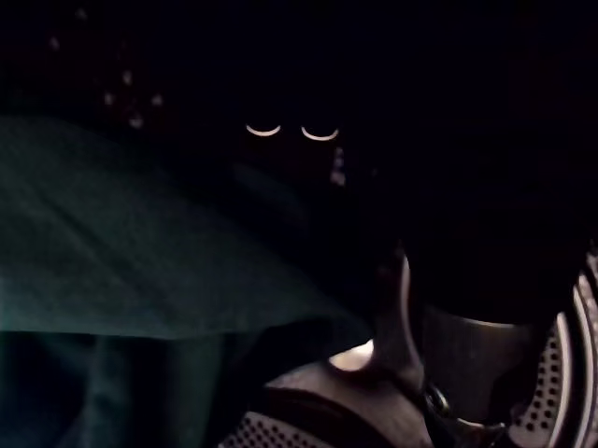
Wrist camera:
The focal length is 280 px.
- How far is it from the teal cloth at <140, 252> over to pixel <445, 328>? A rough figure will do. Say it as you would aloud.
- ten centimetres
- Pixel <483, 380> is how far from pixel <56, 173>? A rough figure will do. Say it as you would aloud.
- fifteen centimetres
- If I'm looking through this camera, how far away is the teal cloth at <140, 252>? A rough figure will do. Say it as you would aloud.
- eight centimetres
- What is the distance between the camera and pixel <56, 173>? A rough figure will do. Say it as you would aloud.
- eight centimetres
